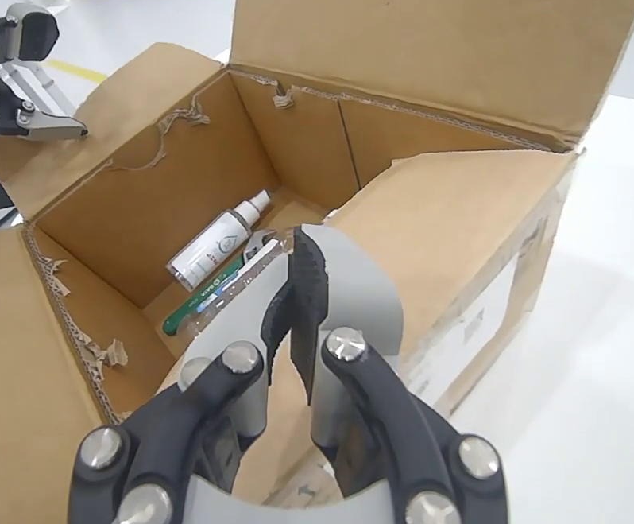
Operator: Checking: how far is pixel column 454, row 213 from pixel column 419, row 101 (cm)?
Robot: 8.1
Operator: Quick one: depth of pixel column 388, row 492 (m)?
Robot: 0.063
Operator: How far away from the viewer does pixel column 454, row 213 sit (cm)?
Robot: 18.2
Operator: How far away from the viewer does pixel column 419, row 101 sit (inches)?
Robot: 8.7
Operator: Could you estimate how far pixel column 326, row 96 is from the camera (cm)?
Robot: 27.1
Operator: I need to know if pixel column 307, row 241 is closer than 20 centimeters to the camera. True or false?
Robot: True
